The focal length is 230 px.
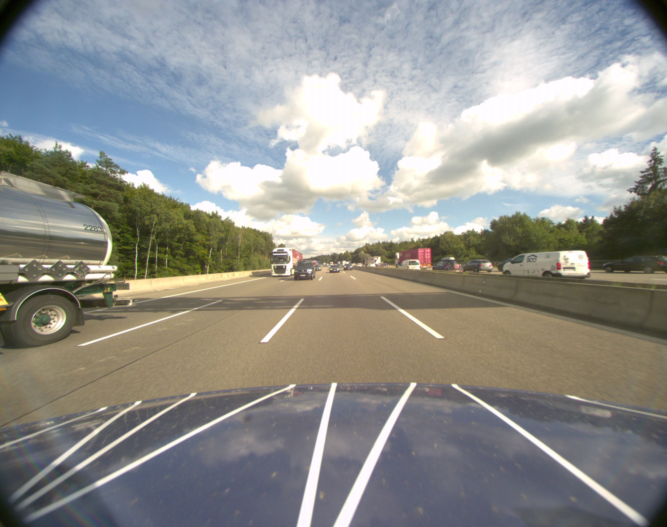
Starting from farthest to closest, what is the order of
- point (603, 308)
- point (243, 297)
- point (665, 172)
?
point (665, 172), point (243, 297), point (603, 308)

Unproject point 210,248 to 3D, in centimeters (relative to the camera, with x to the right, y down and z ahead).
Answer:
(-3577, -491, 6745)

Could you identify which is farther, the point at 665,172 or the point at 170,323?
the point at 665,172

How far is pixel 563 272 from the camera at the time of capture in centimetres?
1301

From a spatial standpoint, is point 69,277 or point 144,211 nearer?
point 69,277

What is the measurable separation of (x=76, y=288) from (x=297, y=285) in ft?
42.9

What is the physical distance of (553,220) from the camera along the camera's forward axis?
5982 cm

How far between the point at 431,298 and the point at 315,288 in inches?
304

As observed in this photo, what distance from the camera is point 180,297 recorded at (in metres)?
13.3

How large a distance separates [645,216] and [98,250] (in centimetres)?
4464

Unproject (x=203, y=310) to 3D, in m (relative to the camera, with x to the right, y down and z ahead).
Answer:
(-5.12, 1.73, 9.13)

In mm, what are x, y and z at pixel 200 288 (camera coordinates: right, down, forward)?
(-10661, 1739, 18535)

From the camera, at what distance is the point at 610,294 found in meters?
5.55

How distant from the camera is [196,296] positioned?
13.6m

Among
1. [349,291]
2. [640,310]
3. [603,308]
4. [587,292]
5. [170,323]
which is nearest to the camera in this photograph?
[640,310]

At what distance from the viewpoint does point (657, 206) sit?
25479 millimetres

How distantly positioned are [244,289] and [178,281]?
680 centimetres

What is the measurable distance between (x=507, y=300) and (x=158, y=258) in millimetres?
58008

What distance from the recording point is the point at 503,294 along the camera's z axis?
8954 millimetres

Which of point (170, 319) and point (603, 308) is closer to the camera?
point (603, 308)

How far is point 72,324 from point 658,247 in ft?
159

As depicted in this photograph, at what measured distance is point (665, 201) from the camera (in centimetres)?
2505

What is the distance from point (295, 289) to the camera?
15.9 metres
